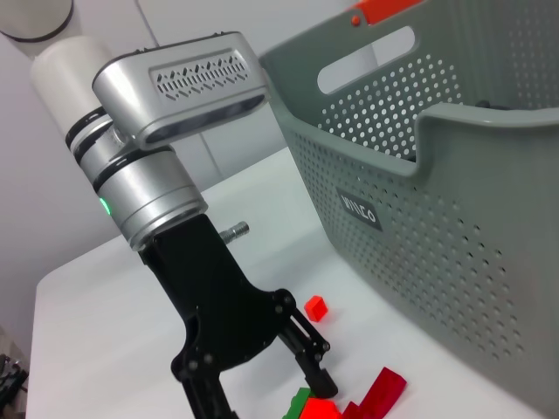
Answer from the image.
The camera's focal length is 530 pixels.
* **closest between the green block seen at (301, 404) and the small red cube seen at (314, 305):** green block
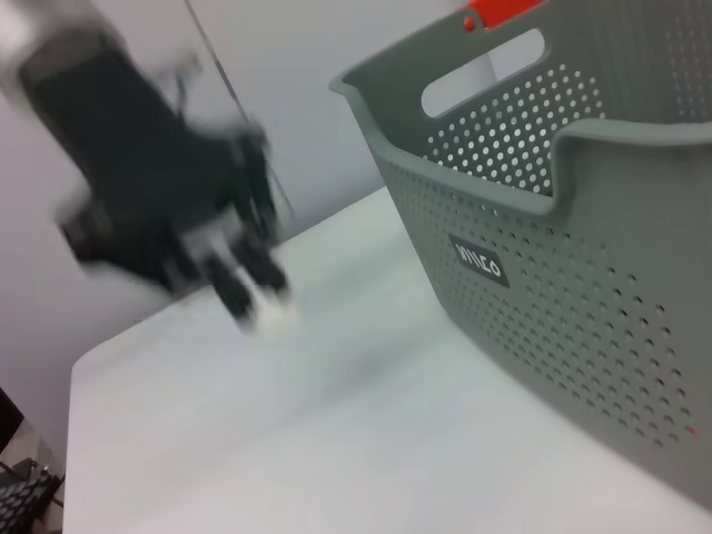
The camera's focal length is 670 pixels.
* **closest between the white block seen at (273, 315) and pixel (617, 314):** pixel (617, 314)
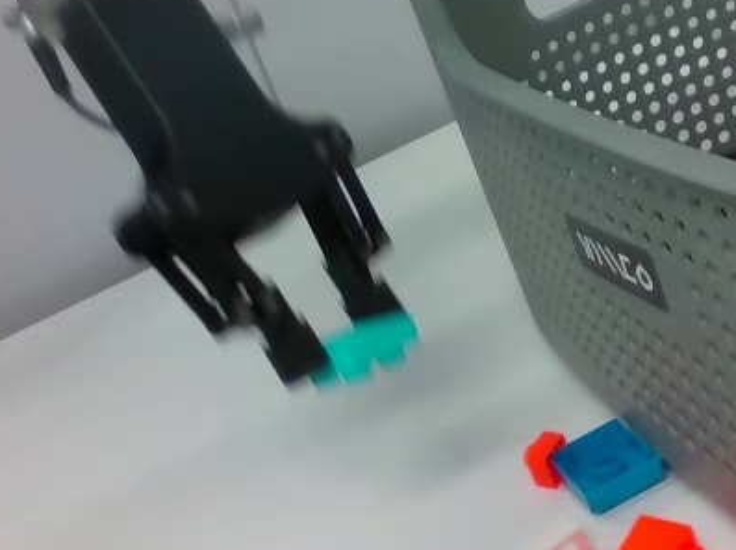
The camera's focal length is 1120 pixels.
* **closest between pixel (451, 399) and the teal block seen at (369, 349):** teal block seen at (369, 349)
